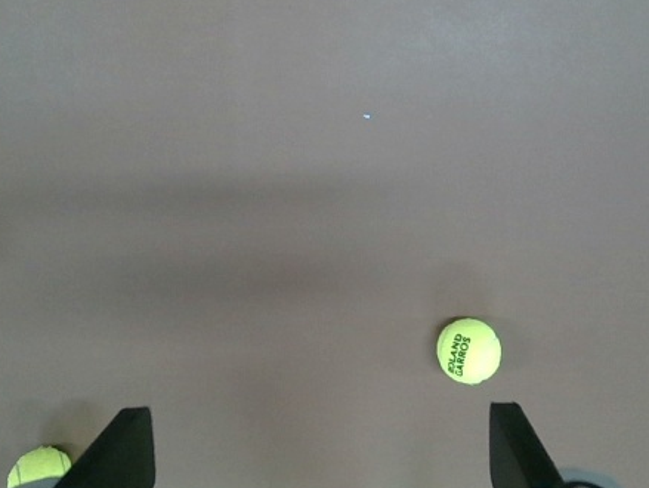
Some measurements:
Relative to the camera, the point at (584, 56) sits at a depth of 564mm.
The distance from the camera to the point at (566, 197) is 602mm.
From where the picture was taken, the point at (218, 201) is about 637mm away.
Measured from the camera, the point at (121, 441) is 139mm away.
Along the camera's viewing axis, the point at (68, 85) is 619mm out.
